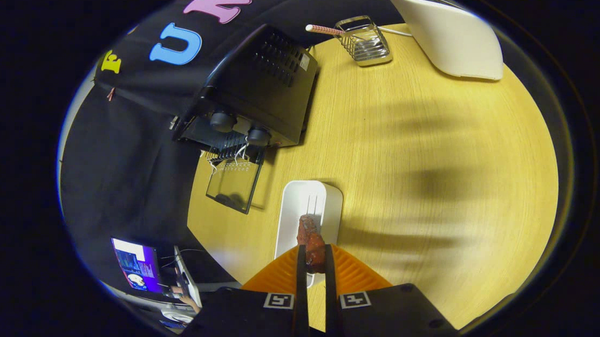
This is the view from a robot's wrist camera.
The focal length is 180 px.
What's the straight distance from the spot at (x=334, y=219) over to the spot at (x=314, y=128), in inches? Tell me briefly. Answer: Looks like 7.3 in.
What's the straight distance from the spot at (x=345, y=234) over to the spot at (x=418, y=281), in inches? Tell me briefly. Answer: Looks like 4.8 in.
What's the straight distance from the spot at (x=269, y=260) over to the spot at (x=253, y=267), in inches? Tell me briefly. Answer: Looks like 2.7 in.
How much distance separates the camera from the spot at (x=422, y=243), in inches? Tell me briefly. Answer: I'd say 5.5 in.
